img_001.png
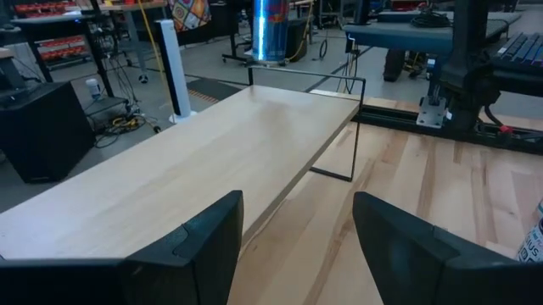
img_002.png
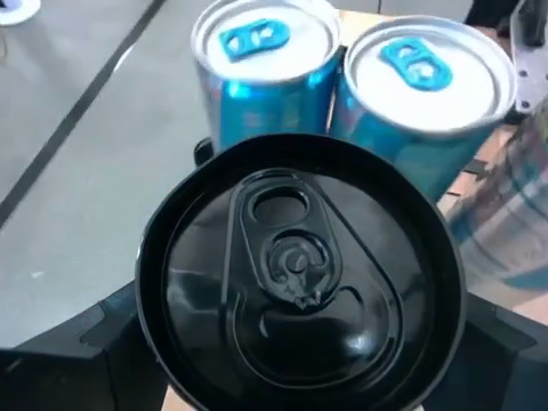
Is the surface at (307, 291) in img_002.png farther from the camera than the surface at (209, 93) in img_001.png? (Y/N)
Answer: N
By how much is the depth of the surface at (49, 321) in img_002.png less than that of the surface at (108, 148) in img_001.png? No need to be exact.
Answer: 120 cm
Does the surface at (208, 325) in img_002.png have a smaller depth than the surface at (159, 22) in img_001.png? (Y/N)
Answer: Y
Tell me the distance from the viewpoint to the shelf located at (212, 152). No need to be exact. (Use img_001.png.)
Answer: 30 cm
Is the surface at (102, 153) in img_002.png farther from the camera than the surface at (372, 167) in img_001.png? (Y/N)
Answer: Y
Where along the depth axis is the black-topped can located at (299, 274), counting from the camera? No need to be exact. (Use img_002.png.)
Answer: 8 cm
